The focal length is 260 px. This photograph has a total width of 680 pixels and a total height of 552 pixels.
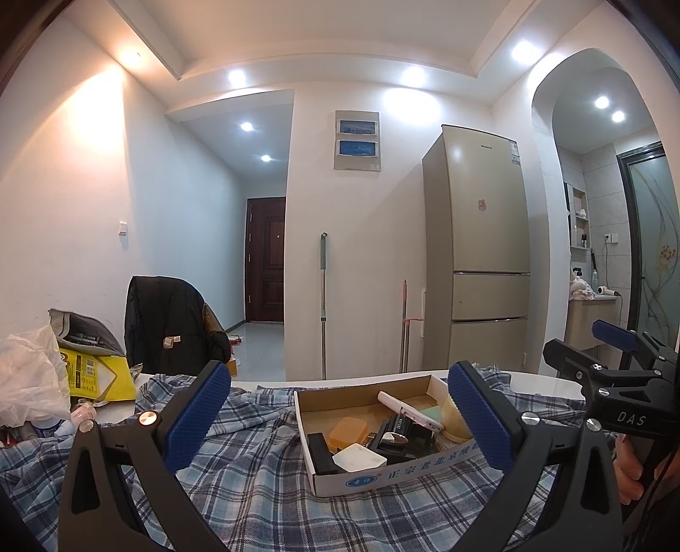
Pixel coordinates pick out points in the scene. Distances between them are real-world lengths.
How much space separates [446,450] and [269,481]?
19.1 cm

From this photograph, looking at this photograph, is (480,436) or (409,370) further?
(409,370)

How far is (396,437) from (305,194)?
164.9 cm

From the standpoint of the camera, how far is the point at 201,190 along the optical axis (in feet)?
8.578

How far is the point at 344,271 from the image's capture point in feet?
5.555

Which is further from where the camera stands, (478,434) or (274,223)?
(274,223)

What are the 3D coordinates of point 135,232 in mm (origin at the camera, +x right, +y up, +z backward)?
(-1627, 432, -1575)

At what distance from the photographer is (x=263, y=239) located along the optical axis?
426.2 cm

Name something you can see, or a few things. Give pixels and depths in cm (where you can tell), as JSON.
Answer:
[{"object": "orange block", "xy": [347, 430], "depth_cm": 30.1}, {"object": "fridge", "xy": [480, 251], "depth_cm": 119.9}, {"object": "grey pouch", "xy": [85, 333]}, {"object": "blue plaid cloth", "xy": [255, 488], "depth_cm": 19.1}, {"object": "black jacket", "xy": [170, 327], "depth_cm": 118.6}, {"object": "shallow cardboard box", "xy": [374, 476], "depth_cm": 20.6}]

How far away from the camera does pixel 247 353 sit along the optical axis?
9.330ft

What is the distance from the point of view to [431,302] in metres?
1.569

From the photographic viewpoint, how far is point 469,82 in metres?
1.408

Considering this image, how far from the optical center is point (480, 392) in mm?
82

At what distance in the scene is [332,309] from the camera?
1696mm

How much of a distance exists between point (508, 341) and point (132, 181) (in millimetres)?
2807

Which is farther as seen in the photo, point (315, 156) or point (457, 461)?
point (315, 156)

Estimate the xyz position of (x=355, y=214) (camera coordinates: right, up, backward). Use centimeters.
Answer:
(9.8, 47.6, -168.1)

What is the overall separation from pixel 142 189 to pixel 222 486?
227.2 cm
